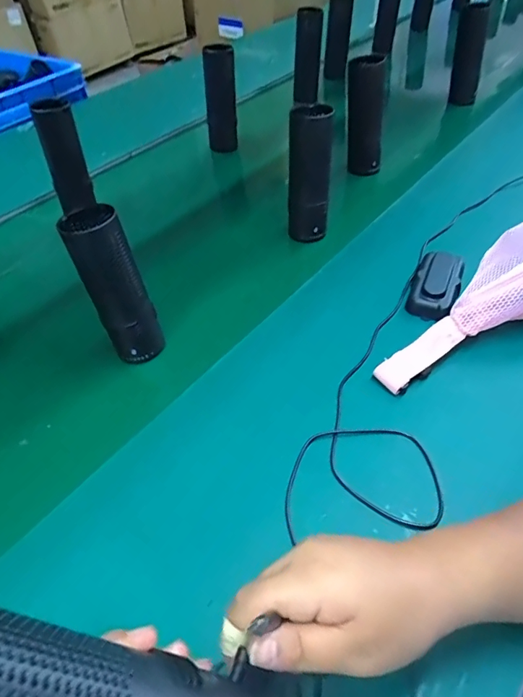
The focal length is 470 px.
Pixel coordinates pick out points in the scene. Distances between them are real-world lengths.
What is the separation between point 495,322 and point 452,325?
41mm

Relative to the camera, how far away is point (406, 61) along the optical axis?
1431 millimetres

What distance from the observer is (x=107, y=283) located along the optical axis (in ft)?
1.473

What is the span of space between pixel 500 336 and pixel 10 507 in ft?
2.680

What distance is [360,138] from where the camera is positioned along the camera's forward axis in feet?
2.424

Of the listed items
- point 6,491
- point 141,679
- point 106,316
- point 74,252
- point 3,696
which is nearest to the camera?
point 3,696

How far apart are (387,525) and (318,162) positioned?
0.436m

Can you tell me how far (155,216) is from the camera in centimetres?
95.3

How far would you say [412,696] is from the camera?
0.289 m

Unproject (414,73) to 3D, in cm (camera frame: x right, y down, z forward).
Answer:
(47.9, -86.3, 145.7)

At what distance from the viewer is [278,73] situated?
1.201m

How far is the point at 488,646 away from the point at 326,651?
0.431ft

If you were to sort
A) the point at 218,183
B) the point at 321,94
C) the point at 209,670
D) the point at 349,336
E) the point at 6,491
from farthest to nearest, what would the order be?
1. the point at 321,94
2. the point at 218,183
3. the point at 6,491
4. the point at 349,336
5. the point at 209,670

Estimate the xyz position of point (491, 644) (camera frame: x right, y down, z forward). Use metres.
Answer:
(0.144, 0.185, 0.291)

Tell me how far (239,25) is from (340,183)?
3.775 ft

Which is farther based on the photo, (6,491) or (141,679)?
(6,491)

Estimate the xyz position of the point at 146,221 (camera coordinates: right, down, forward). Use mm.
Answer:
(-236, -261, 952)

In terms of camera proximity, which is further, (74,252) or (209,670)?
(74,252)

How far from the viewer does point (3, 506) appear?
0.808m

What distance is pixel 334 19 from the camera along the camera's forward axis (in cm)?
100.5

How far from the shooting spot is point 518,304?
46.5 cm

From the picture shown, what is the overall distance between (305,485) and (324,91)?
99.8 cm
